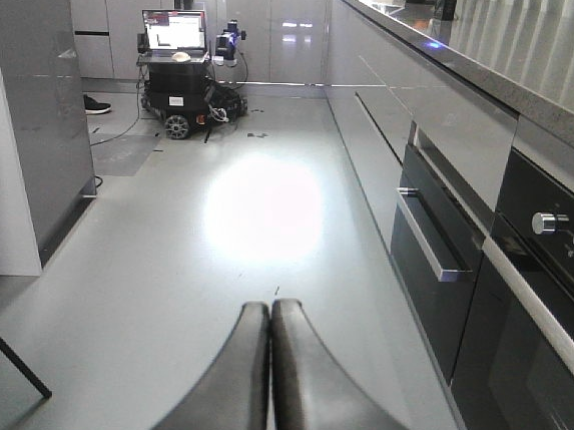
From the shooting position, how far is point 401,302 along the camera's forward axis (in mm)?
1642

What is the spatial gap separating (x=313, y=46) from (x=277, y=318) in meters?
3.819

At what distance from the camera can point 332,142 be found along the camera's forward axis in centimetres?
297.0

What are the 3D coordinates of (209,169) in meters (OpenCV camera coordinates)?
(-0.400, -0.234, 2.544)

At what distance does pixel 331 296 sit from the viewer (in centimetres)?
165.3

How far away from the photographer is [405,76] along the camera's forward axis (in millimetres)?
1518

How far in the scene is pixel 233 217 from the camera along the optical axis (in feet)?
6.901

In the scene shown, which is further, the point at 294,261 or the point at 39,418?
the point at 294,261

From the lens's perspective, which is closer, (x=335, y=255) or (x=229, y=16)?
(x=335, y=255)

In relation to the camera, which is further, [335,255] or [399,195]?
[335,255]

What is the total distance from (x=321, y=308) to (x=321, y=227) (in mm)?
521

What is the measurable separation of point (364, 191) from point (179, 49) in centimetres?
145.4

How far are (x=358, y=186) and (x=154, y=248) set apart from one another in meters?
1.050

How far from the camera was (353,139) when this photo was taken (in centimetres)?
251.3

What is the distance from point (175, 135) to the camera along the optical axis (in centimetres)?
295.0

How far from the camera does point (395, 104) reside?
1644 millimetres

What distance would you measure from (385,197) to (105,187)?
130.8cm

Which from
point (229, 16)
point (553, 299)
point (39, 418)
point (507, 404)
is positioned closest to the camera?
point (553, 299)

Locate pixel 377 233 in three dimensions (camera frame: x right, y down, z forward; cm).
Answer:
(36.4, 7.3, 202.5)

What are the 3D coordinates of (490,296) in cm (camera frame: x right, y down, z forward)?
(37.8, 15.1, 95.0)

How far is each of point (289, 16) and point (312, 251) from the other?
7.597 ft

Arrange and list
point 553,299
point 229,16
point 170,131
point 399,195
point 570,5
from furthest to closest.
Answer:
point 229,16, point 170,131, point 570,5, point 399,195, point 553,299

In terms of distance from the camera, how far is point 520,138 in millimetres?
822
